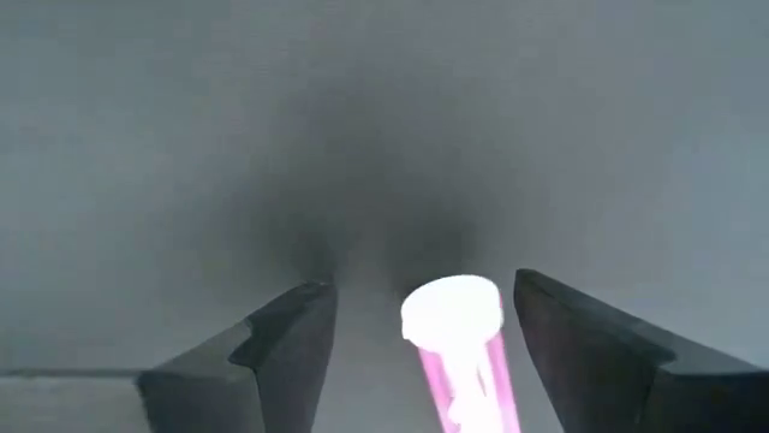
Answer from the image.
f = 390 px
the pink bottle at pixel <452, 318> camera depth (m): 0.102
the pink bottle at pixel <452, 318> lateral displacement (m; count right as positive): 0.007
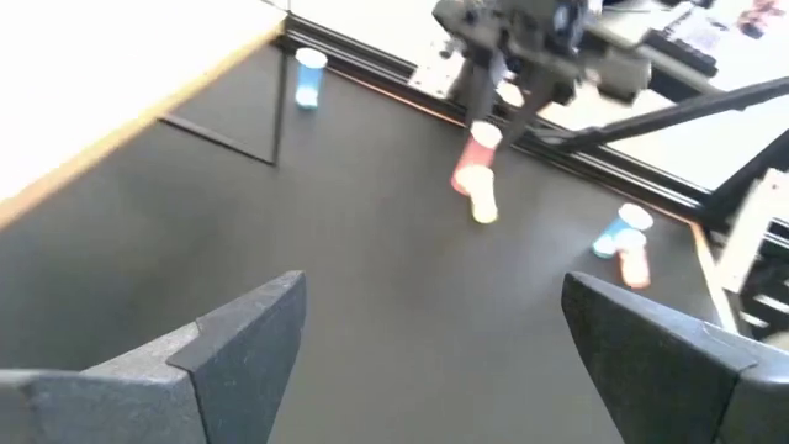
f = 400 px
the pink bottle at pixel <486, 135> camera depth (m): 0.365
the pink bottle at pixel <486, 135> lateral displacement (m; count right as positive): 0.070
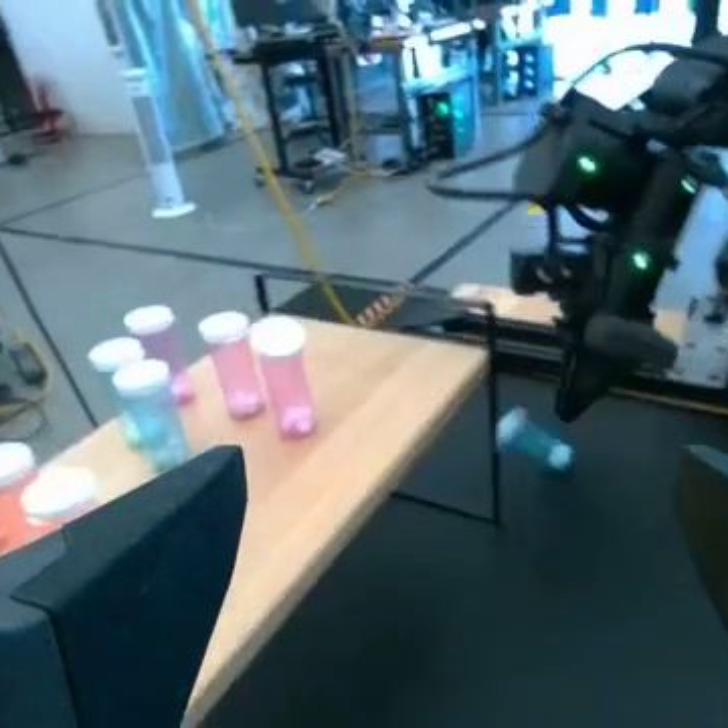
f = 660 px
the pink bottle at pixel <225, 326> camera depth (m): 0.378
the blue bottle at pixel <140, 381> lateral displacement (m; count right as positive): -0.146
